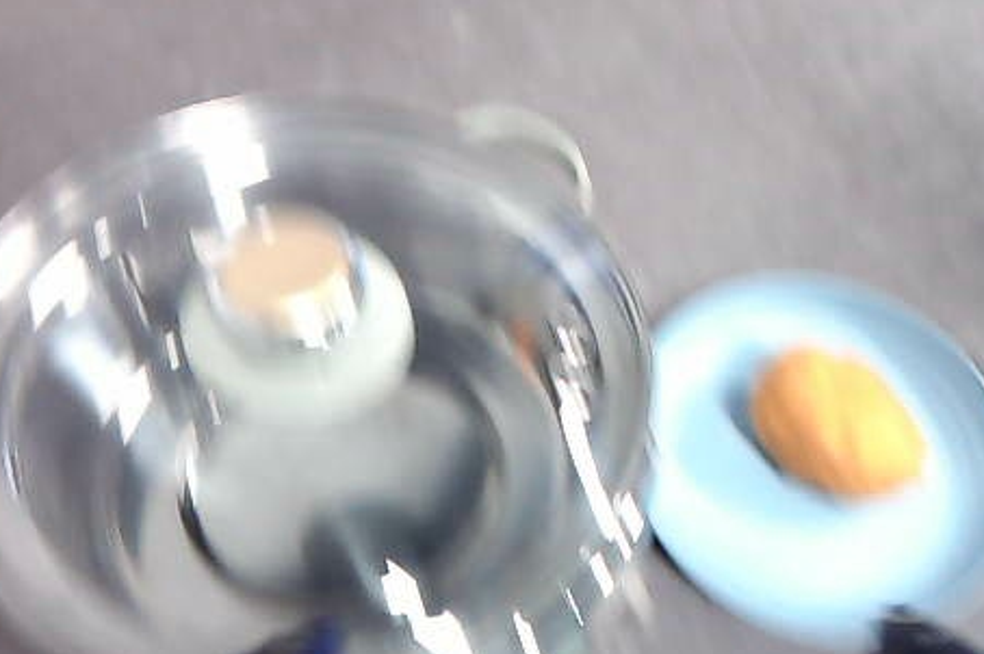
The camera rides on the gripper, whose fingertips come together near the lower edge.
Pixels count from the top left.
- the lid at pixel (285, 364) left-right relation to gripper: left
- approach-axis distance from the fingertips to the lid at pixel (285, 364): 18 cm
